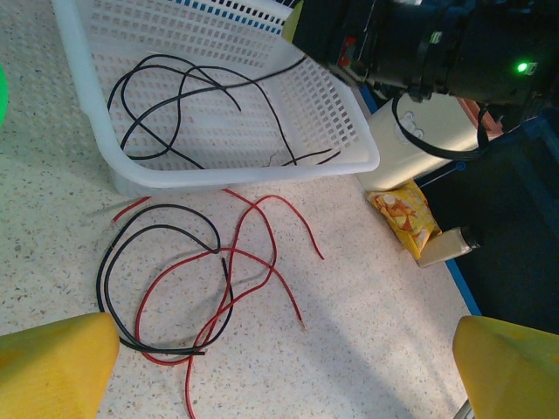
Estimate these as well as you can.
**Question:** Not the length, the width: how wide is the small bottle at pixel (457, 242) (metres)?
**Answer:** 0.040 metres

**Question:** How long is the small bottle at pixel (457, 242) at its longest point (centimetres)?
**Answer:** Around 8.5 centimetres, longest side.

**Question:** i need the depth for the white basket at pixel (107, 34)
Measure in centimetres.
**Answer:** Close to 37.7 centimetres.

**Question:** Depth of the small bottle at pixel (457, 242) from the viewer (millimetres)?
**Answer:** I'd say 535 millimetres.

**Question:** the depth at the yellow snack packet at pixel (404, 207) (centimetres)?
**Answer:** The camera is 56.9 centimetres from the yellow snack packet at pixel (404, 207).

